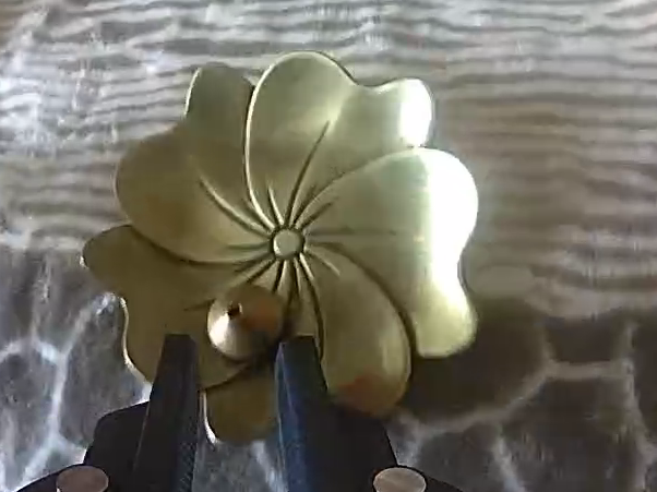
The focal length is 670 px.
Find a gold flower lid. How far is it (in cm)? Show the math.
Position in the image: (295, 202)
Endpoints: (98, 277), (477, 205)
Size in the image = √((477 - 98)² + (277 - 205)²) = 386 px
Physical size ≈ 8.3 cm
Depth = focal length × physical size / size in the image = 670 × 8.3 / 386 = 14.4 cm
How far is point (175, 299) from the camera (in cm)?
14.6
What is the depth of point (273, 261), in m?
0.146
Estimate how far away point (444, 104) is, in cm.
15.1
